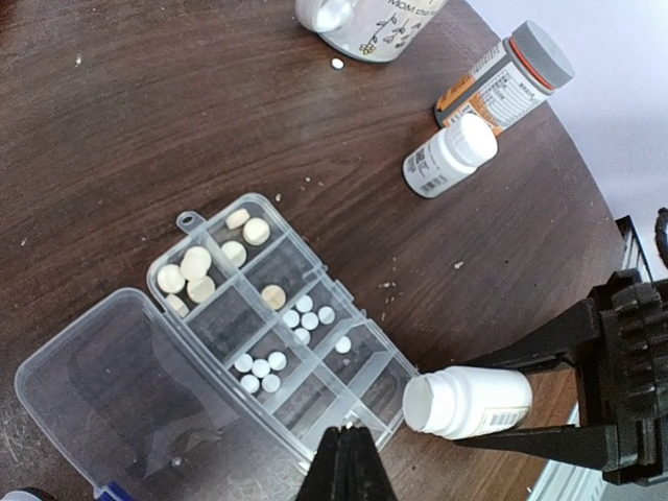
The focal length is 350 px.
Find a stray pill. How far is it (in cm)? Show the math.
Pixel: (256, 230)
Endpoints: (246, 241), (266, 222)
Apparent size = sqrt((266 - 246)^2 + (241 - 222)^2) = 28 px
Real size: about 1.3 cm
Depth = focal length * real size / apparent size = 350 * 1.3 / 28 = 16.2 cm
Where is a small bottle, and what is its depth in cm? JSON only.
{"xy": [527, 67], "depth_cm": 18.3}
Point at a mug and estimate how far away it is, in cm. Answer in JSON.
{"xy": [370, 30], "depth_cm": 20.8}
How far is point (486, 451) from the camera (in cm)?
19.4
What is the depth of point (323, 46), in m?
0.230
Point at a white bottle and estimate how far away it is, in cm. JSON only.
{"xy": [455, 402], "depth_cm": 12.9}
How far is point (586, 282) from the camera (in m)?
0.314
